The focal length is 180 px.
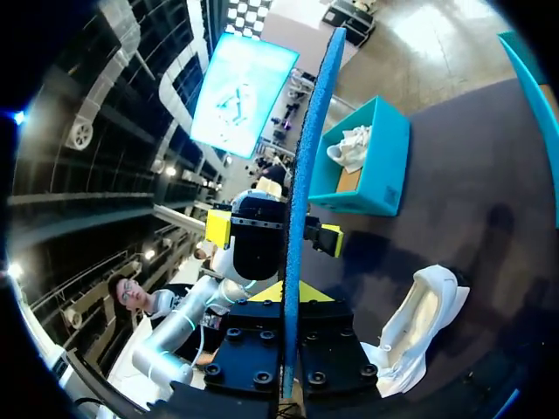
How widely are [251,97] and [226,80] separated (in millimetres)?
263

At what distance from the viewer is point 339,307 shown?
0.252 feet

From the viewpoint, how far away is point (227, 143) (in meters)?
1.490

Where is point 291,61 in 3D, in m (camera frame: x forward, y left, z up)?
(1.013, 0.004, 1.135)

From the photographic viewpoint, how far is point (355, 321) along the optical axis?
0.403 meters

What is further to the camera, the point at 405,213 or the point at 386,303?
the point at 405,213

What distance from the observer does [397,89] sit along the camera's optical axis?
1612mm

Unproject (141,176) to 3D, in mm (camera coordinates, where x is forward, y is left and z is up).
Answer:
(3914, 4316, 1095)

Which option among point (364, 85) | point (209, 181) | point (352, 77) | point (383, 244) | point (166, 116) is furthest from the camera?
point (209, 181)

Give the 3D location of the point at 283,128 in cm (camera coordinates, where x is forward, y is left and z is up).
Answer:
(622.4, 30.9, 315.1)

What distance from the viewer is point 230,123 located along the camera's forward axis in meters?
1.366

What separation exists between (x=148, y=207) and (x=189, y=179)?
2.096 meters

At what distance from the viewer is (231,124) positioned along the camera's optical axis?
137.3cm

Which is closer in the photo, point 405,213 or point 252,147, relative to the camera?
point 405,213

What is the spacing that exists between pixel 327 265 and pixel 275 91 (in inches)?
50.70

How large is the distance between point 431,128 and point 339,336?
0.528m

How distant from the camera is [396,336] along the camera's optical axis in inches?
8.57

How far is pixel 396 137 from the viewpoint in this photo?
0.402 metres

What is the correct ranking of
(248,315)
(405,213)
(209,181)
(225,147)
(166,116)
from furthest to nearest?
(209,181) > (166,116) > (225,147) > (405,213) > (248,315)

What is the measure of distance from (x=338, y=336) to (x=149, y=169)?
238.27 inches

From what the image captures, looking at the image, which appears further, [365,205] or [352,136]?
[352,136]

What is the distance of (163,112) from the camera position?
3621 mm

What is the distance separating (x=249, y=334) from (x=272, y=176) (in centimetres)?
386.4
